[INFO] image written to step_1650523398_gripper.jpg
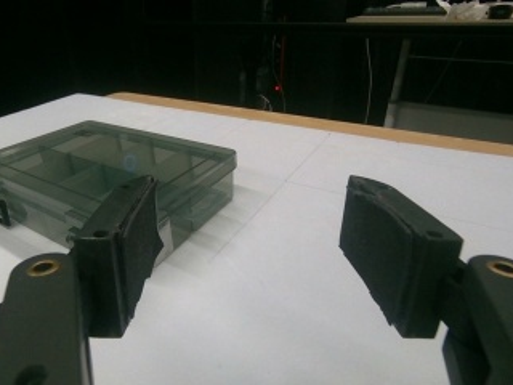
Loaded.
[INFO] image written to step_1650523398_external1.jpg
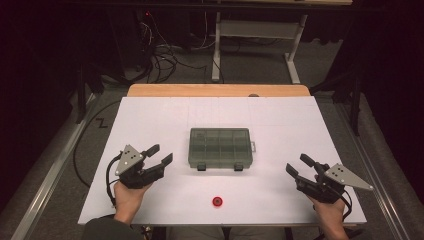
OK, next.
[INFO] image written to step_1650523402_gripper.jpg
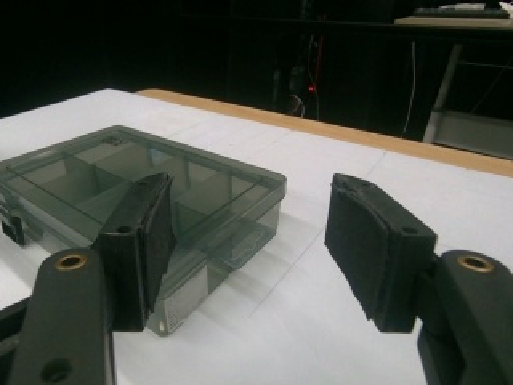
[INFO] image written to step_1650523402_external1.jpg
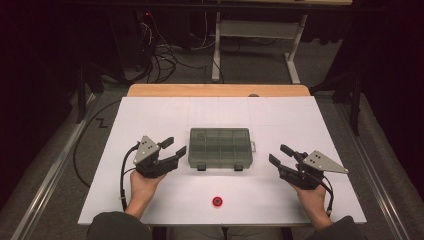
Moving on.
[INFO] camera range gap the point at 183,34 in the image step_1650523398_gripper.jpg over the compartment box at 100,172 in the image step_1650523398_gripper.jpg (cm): 111.4
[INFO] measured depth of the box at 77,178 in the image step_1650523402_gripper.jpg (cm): 26.9
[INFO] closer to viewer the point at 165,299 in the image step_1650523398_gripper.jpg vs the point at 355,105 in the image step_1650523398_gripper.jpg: point at 165,299 in the image step_1650523398_gripper.jpg
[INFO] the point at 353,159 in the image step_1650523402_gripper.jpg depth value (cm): 39.2
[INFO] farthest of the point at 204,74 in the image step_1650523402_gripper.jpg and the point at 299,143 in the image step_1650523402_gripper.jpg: point at 204,74 in the image step_1650523402_gripper.jpg
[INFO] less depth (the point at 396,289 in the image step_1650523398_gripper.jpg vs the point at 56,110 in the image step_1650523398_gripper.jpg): point at 396,289 in the image step_1650523398_gripper.jpg
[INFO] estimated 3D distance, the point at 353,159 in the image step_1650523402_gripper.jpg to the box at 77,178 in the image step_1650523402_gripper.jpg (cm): 27.9
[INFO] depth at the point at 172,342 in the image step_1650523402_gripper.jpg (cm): 18.6
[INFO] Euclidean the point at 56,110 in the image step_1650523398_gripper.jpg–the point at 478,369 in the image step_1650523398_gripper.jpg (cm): 65.0
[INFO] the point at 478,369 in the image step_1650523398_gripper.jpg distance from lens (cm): 6.6
